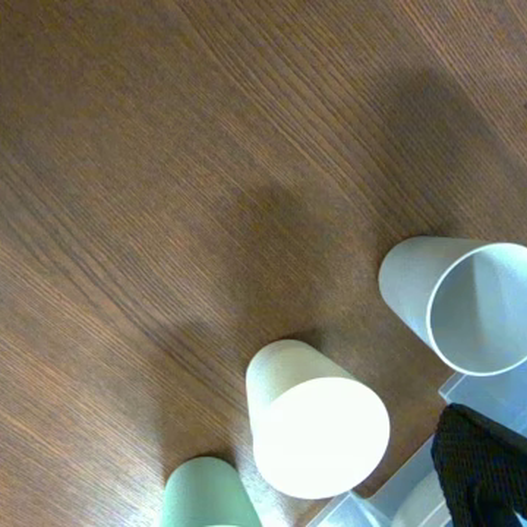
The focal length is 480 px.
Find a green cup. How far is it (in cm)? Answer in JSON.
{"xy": [207, 502], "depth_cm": 29.2}
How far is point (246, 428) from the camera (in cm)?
35.3
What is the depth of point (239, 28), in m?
0.292
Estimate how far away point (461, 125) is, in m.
0.321
